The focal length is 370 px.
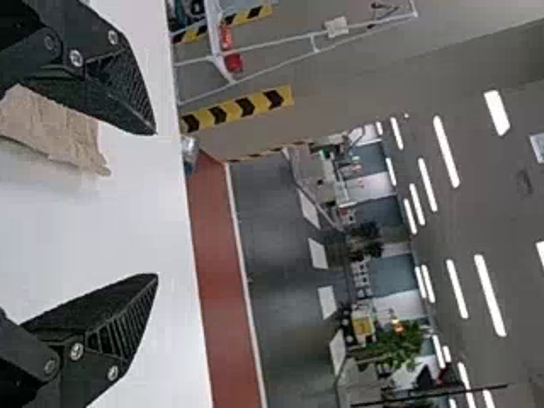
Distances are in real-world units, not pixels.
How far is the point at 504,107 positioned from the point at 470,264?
3.68m

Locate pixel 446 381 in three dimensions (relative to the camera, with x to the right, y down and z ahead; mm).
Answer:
(2781, 2837, 5710)

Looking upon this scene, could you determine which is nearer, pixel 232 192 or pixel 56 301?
pixel 56 301

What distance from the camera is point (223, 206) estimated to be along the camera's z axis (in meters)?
3.21

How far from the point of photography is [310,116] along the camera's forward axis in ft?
8.46

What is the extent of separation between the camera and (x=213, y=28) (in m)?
2.13

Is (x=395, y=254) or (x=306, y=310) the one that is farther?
(x=395, y=254)

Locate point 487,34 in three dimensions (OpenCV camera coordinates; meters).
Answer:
(1.206, -0.950, 1.984)

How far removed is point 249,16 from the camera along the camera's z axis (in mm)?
2450

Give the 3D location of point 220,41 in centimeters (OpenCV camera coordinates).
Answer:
(-30.3, -95.9, 218.7)

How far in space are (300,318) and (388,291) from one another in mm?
7302

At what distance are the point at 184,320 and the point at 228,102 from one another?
6.723 ft

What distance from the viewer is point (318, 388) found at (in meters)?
4.76

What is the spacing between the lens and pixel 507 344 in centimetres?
537.0

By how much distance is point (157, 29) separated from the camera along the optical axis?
59.6cm

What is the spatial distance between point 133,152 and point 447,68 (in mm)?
2341

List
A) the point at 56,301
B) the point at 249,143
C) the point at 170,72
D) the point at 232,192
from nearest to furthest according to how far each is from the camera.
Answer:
the point at 56,301
the point at 170,72
the point at 249,143
the point at 232,192

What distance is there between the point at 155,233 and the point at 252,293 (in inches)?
116.80

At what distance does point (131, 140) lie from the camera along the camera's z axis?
459 mm

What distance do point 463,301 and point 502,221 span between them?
3727mm

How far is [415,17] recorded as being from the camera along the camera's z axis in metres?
2.11

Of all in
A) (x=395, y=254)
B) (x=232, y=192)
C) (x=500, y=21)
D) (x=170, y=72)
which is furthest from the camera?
(x=395, y=254)

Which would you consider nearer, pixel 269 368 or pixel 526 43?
pixel 526 43
